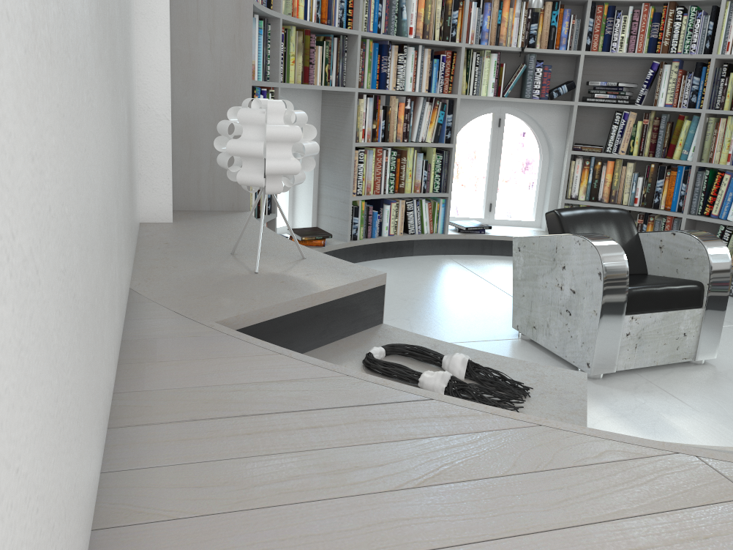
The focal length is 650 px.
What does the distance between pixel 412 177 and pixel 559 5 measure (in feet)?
5.63

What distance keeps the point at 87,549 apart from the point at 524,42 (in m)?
4.97

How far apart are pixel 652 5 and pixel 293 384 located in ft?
16.0

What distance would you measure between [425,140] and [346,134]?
2.42ft

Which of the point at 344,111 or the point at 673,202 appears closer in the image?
the point at 344,111

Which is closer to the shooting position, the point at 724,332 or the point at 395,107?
the point at 724,332

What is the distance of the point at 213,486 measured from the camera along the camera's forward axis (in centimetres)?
94

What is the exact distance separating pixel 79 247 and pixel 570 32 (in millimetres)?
4928

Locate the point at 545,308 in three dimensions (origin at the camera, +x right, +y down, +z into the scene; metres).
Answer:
(0.92, 0.17, 3.34)

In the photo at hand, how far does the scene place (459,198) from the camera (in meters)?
31.8

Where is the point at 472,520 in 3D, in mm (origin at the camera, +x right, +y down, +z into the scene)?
(147, 337, 903)

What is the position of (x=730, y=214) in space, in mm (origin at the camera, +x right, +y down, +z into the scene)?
(2621, -438, 4663)

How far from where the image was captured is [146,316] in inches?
62.7

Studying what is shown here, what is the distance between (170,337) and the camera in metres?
1.47

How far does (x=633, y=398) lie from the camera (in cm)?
292

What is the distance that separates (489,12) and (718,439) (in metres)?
3.53

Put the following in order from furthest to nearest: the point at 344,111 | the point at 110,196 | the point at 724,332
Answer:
the point at 344,111 > the point at 724,332 > the point at 110,196

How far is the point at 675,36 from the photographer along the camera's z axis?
15.4ft

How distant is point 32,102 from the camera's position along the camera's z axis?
500mm

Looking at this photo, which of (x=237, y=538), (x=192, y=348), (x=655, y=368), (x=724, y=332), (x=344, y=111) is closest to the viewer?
(x=237, y=538)

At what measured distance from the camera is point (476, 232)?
5.40 metres

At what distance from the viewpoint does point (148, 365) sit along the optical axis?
132cm

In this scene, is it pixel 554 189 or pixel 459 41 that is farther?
pixel 554 189
